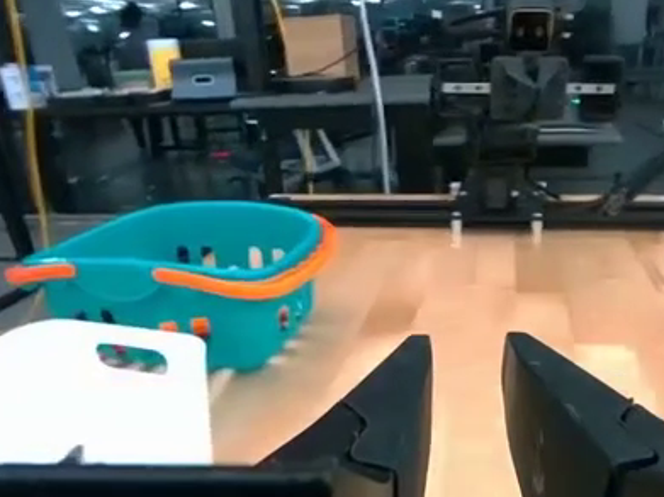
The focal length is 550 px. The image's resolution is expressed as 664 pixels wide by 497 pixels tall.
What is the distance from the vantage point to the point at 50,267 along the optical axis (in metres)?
0.435

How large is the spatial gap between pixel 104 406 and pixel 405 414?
38.4cm

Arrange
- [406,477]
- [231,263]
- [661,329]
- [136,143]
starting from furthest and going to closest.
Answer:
[136,143] → [231,263] → [661,329] → [406,477]

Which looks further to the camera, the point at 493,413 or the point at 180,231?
the point at 180,231

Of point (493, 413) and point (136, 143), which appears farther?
point (136, 143)

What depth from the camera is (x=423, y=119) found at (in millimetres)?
1060

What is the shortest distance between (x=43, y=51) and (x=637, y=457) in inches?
147.98

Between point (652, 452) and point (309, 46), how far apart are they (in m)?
1.347

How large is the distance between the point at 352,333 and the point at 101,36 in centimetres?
354.1

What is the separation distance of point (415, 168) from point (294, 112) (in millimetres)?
270

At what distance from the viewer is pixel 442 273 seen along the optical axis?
0.603m

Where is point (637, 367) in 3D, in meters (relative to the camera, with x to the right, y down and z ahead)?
(0.238, 0.093, 0.394)

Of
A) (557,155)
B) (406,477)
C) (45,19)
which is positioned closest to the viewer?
(406,477)

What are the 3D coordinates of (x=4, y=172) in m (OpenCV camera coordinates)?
(-1.406, -0.329, 2.633)

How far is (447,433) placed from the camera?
0.355 m

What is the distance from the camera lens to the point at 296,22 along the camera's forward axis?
1316 millimetres

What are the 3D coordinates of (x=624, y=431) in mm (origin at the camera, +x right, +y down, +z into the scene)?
(36, 23, 62)

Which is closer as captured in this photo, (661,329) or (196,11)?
(661,329)

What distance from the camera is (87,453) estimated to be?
14.67 inches

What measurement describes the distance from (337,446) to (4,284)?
327.3 cm

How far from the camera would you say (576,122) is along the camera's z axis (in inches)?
21.70

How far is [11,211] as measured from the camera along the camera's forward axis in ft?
8.919

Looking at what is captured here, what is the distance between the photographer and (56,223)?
3.625 metres
